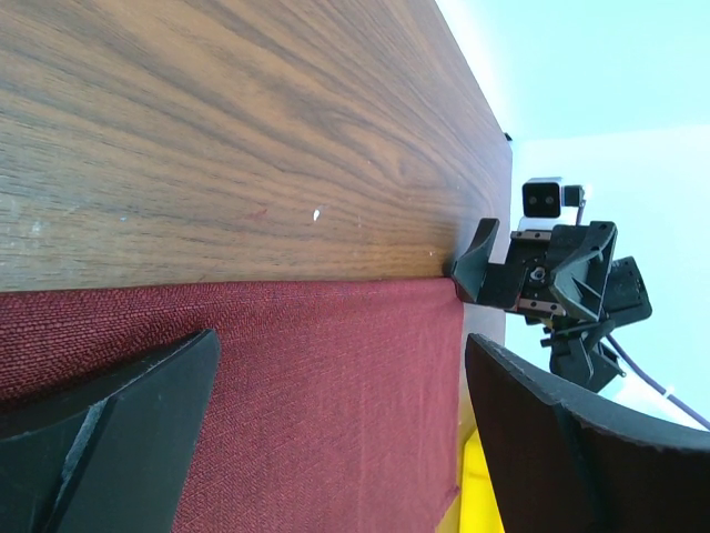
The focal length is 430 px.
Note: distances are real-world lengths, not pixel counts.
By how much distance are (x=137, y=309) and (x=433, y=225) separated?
0.301 meters

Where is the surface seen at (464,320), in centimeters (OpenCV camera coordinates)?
(12.3, 6.1, 52.3)

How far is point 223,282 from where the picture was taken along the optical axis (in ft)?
0.526

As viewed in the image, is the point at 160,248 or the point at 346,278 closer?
the point at 160,248

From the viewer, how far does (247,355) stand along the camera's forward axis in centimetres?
17.0

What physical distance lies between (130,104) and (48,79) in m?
0.022

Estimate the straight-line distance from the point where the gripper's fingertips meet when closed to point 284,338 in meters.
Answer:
0.051

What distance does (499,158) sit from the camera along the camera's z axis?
2.338 feet

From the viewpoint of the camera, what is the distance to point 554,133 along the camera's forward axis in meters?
0.823

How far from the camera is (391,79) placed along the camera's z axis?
11.56 inches

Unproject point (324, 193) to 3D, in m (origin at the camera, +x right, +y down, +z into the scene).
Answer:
(-0.019, -0.039, 0.223)

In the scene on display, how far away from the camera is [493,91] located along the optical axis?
0.636m

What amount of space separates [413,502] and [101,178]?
0.360 meters

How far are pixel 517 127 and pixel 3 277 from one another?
0.835 metres

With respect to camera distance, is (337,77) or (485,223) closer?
(337,77)

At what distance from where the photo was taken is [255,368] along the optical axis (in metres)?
0.175

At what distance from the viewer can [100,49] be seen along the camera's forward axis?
0.382 ft

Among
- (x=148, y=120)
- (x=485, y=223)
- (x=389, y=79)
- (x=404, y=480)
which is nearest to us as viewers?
(x=148, y=120)

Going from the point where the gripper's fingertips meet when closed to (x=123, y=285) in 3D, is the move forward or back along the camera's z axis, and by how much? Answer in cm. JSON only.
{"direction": "back", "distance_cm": 2.3}

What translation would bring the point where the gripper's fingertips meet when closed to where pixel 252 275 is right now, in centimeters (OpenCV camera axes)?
(-3.6, -2.2, 2.8)

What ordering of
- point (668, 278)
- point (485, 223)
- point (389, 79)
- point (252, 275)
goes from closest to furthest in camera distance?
point (252, 275) → point (389, 79) → point (485, 223) → point (668, 278)

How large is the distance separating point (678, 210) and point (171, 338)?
0.901 m

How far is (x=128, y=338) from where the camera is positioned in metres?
0.122

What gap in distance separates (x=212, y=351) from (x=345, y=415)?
12.5cm

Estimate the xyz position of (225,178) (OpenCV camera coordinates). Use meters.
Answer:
(-0.051, -0.034, 0.160)

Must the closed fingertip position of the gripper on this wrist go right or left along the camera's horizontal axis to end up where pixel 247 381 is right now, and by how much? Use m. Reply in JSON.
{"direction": "left", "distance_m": 0.037}

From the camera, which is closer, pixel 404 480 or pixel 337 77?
pixel 337 77
